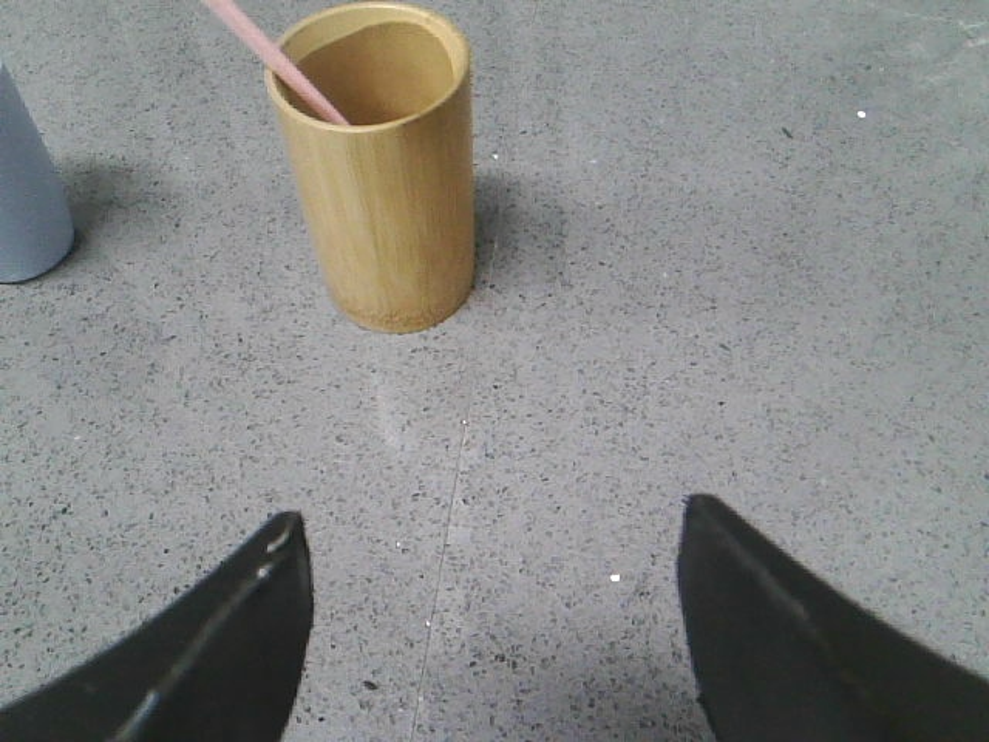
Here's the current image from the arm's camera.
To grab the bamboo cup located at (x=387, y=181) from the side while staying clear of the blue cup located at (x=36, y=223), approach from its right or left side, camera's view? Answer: Right
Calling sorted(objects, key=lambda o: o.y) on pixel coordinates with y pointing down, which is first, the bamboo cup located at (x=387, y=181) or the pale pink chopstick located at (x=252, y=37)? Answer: The pale pink chopstick
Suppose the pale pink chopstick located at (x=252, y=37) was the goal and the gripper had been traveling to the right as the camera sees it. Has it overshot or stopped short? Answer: Overshot
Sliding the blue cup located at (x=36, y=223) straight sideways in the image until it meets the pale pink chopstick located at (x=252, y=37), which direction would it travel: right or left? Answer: Right
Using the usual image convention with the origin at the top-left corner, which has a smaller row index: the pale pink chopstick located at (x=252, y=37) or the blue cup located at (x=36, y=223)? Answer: The pale pink chopstick
